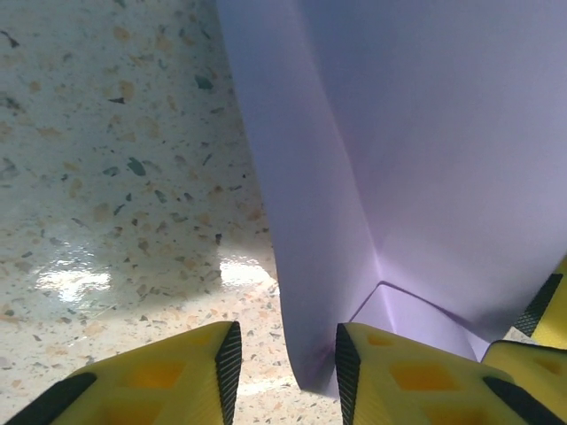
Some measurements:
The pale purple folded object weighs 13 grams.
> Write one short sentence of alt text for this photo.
A pale purple folded object sits by a robot gripper above a shiny speckled surface.
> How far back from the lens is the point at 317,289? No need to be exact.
5 inches
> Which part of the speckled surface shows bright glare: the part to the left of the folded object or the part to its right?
The bright glare is on the part to the left of the folded object.
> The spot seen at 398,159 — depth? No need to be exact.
4 inches
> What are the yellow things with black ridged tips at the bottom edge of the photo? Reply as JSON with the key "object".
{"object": "gripper fingers"}
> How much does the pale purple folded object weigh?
It weighs 13 grams.
